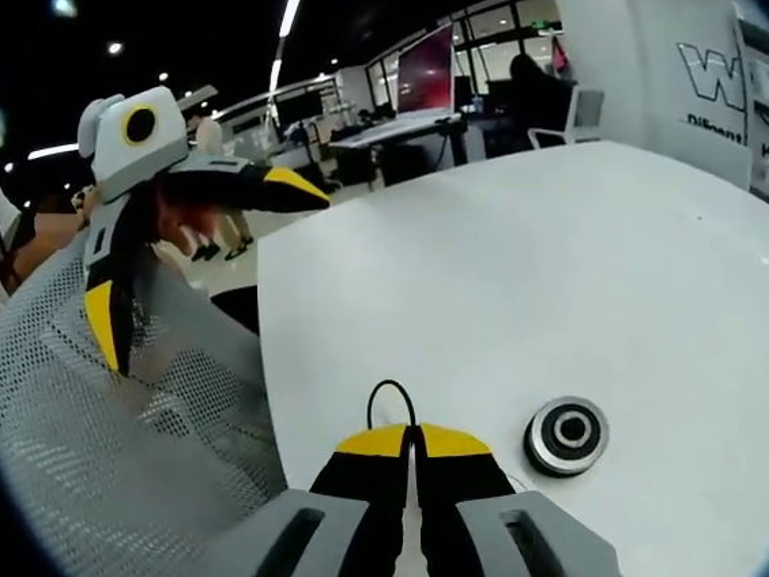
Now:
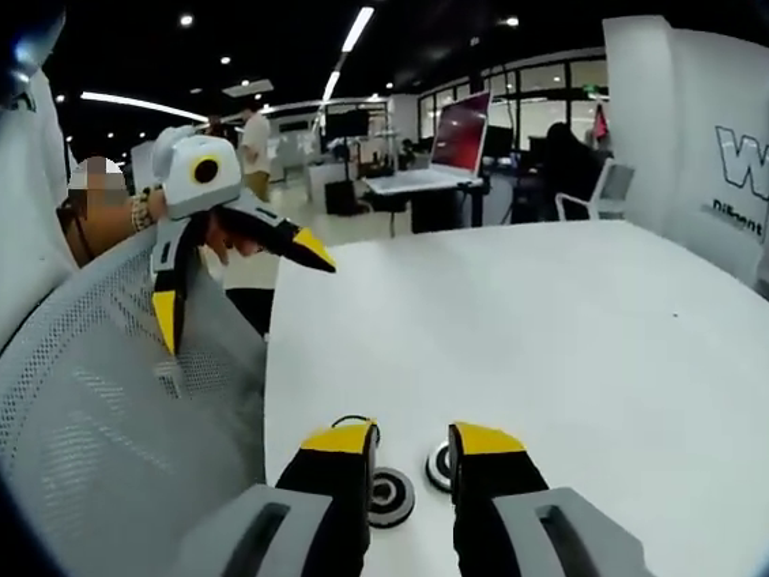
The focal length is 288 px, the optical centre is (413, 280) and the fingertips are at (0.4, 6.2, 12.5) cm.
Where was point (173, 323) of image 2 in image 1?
[111, 324]
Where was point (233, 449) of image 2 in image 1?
[242, 478]
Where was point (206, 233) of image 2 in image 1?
[157, 222]
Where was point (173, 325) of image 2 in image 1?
[111, 328]
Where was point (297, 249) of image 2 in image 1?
[271, 191]
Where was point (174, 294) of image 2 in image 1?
[111, 286]
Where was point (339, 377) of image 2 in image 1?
[351, 349]
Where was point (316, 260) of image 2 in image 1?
[298, 195]
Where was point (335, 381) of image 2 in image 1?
[347, 355]
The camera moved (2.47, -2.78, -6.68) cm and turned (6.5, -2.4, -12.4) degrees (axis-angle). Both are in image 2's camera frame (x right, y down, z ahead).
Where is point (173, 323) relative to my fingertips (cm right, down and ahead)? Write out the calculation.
Match in image 1: (111, 324)
Lens distortion: too large to triangulate
Depth ~ 14.7 cm
Right of the camera ~ -16.6 cm
Down from the camera ~ 2.9 cm
Offset = (right, down, depth) - fingertips = (-16.6, 2.9, 14.7) - (0.4, 6.2, 12.5) = (-17.0, -3.3, 2.2) cm
Is that point where the fingertips would close? no
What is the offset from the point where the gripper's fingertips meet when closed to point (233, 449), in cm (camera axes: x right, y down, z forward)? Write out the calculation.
Match in image 1: (242, 478)
Lens distortion: too large to triangulate
Depth ~ 17.5 cm
Right of the camera ~ -15.0 cm
Down from the camera ~ 14.1 cm
Offset = (right, down, depth) - fingertips = (-15.0, 14.1, 17.5) - (0.4, 6.2, 12.5) = (-15.4, 7.9, 5.0) cm
Is that point where the fingertips would close? no
